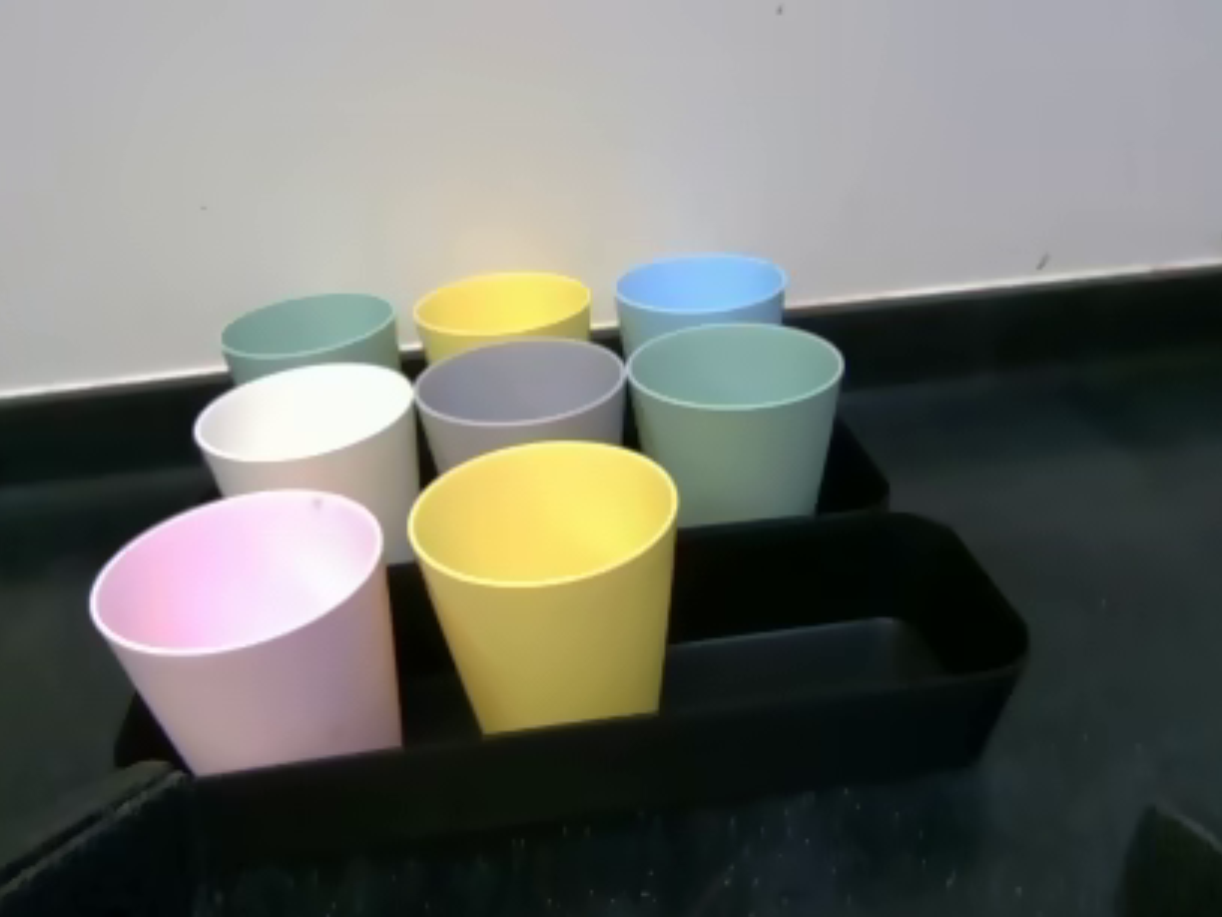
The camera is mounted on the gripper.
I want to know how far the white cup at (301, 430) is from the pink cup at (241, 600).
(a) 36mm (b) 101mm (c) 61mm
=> b
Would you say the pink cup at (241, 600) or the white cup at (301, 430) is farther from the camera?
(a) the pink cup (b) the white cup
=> b
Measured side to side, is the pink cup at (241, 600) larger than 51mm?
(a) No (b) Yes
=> b
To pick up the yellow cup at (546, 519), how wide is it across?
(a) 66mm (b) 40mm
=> a
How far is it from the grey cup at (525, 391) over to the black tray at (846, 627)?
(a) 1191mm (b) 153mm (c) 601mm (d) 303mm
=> b
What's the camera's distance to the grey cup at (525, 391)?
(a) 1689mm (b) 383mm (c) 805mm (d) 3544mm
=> b
